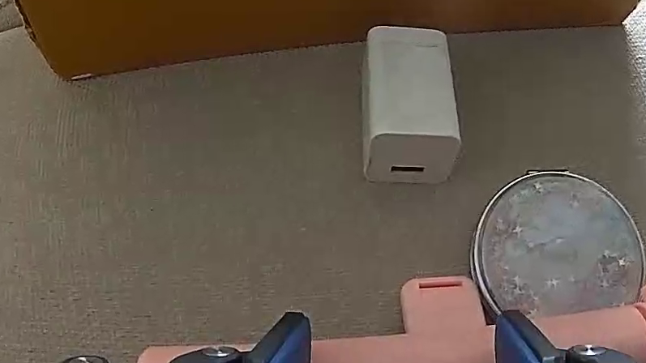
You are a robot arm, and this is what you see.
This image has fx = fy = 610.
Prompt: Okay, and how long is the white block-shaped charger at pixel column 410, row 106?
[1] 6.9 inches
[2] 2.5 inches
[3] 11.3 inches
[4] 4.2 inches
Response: 2

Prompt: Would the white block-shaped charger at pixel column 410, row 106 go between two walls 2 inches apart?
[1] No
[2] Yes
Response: 2

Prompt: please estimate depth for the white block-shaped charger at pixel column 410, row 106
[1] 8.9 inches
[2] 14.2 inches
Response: 1

